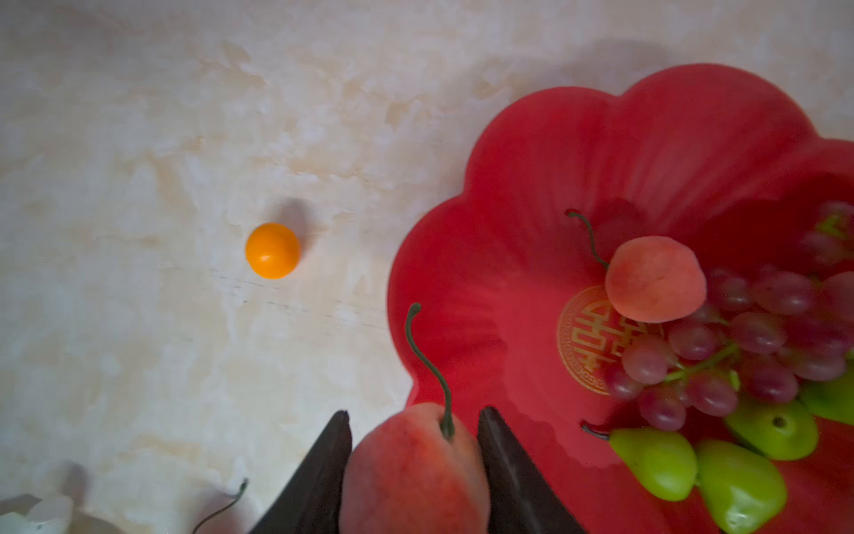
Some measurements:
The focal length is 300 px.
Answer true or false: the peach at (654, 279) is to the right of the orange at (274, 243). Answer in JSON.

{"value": "true"}

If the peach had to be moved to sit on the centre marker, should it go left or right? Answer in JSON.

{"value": "left"}

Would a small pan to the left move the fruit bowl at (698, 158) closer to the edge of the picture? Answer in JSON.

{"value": "yes"}

